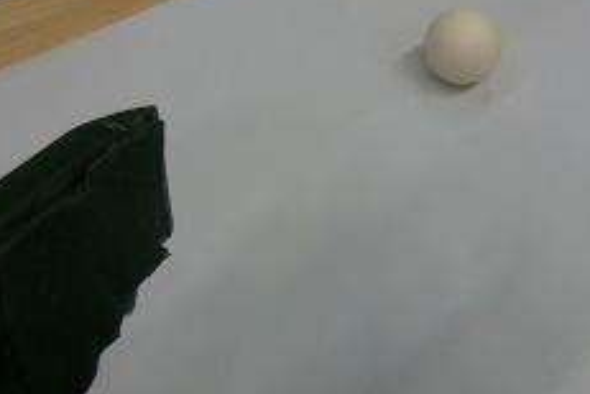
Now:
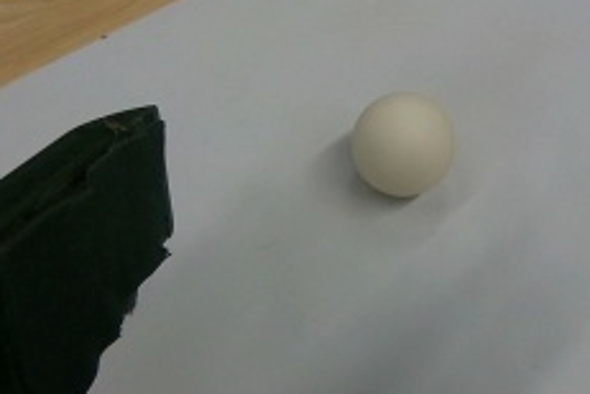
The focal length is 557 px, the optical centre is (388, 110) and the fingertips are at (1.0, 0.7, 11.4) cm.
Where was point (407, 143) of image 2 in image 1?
[467, 40]
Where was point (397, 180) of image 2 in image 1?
[457, 67]
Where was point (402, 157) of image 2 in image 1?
[462, 49]
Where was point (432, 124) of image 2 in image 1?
[486, 27]
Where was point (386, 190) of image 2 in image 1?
[449, 78]
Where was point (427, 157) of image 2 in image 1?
[482, 49]
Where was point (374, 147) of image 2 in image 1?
[441, 42]
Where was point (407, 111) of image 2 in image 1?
[467, 18]
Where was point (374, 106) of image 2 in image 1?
[441, 16]
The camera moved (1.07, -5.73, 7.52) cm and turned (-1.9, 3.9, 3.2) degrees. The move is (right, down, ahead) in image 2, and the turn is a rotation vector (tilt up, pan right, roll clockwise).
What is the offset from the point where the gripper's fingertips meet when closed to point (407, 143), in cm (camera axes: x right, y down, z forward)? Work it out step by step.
Match in image 1: (467, 40)
Lens distortion: small
Corrected for the turn = (467, 40) rotated by (1.9, -3.9, -3.2) degrees = (424, 18)
Shift in y = 18 - 143 = -125 px
Pixels from centre = 18 - 110 = -92 px
Depth = (focal length * move down - pixels from centre * move ahead) / shift = (557 * (-5.73) - (-92) * 7.52) / (-125) = (-3191.61 - (-691.84)) / (-125) = -2499.77 / (-125) = 20.0 cm
Right of the camera = (x - centre x) * depth / focal length = (407 - 388) * 20.0 / 557 = 0.7 cm
Down from the camera = (y - centre y) * depth / focal length = (143 - 110) * 20.0 / 557 = 1.2 cm
From the fingertips = (right, down, depth) - fingertips = (0.7, 1.2, 20.0) - (1.0, 0.7, 11.4) = (-0.3, 0.5, 8.6) cm
If I closed now, would that point be between the fingertips? no
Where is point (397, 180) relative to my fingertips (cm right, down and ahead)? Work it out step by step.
Match in image 1: (457, 67)
Lens distortion: small
Corrected for the turn = (457, 67) rotated by (1.9, -3.9, -3.2) degrees = (416, 46)
Shift in y = 46 - 180 = -134 px
Pixels from centre = 46 - 110 = -64 px
Depth = (focal length * move down - pixels from centre * move ahead) / shift = (557 * (-5.73) - (-64) * 7.52) / (-134) = (-3191.61 - (-481.28)) / (-134) = -2710.33 / (-134) = 20.2 cm
Right of the camera = (x - centre x) * depth / focal length = (397 - 388) * 20.2 / 557 = 0.3 cm
Down from the camera = (y - centre y) * depth / focal length = (180 - 110) * 20.2 / 557 = 2.5 cm
From the fingertips = (right, down, depth) - fingertips = (0.3, 2.5, 20.2) - (1.0, 0.7, 11.4) = (-0.7, 1.8, 8.8) cm
If I closed now, would that point be between the fingertips? no
